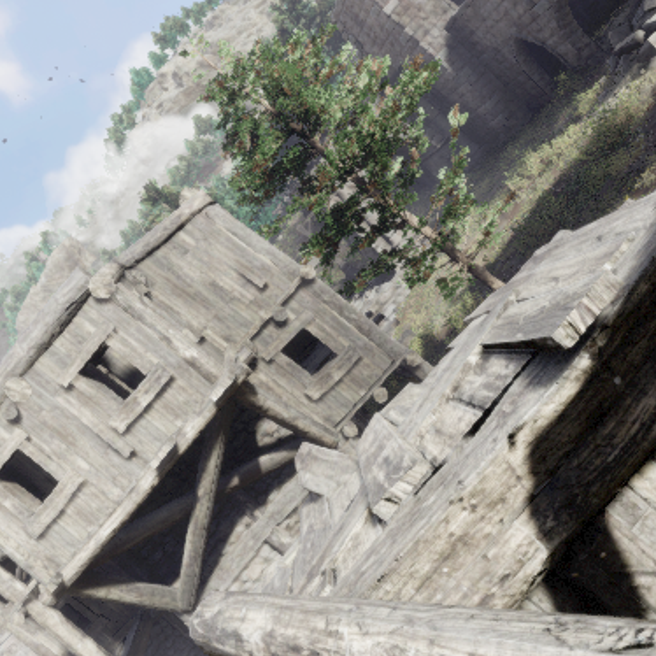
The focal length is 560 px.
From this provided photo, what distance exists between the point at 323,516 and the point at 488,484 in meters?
2.30

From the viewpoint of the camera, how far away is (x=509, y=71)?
23.5 metres

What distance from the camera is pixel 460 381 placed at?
15.7 ft

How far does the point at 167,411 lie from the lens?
30.5 ft

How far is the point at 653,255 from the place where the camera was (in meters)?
3.54

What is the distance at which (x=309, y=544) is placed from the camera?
16.8 feet

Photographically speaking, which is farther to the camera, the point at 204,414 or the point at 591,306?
the point at 204,414

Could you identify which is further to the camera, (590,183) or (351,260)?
(351,260)

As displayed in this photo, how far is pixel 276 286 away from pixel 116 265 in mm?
3258

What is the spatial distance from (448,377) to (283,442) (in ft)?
24.2

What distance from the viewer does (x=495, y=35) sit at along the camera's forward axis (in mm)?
22234

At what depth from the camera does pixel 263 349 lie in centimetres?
1167

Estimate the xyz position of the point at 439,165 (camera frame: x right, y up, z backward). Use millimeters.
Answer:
(5344, 8053, -28420)

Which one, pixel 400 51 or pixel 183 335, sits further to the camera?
pixel 400 51

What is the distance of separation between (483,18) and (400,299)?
1141 cm

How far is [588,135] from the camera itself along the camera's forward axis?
16335 mm

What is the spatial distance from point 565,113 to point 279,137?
11977mm

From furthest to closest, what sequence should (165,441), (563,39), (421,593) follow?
(563,39) > (165,441) > (421,593)

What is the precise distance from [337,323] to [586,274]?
8.04m

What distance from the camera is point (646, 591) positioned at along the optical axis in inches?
147

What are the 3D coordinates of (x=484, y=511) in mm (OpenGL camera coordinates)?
(924, -1105, -3508)

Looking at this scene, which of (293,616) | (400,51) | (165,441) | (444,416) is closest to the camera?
(293,616)

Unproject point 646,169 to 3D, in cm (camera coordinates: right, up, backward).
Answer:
(690, 350, -1307)
